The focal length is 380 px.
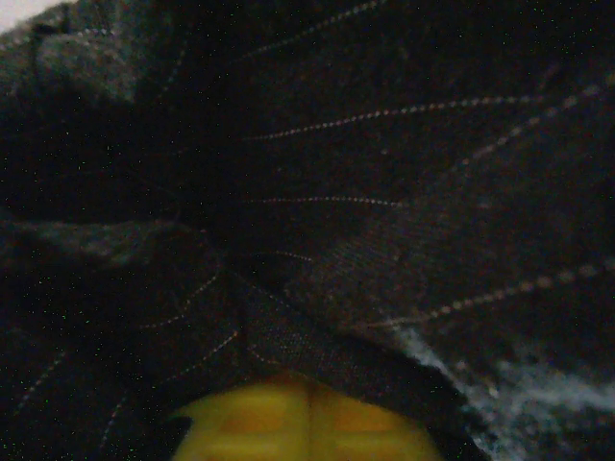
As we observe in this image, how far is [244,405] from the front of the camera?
6.9 cm

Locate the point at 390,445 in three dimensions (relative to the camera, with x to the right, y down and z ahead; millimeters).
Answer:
(13, 32, 57)

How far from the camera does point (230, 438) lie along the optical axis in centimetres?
5.8

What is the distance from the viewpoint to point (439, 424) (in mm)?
58

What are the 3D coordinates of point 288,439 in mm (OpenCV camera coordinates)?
(-3, 31, 57)

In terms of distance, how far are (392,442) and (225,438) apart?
0.03m

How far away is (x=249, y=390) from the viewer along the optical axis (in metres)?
0.07

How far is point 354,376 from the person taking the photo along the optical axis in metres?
0.06

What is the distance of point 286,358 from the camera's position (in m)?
0.07

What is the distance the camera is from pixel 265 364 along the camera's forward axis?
0.08 meters

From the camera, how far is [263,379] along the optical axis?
0.08 metres

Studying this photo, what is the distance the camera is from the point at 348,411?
66 mm

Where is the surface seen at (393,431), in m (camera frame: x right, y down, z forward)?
(0.013, 0.031, 0.059)
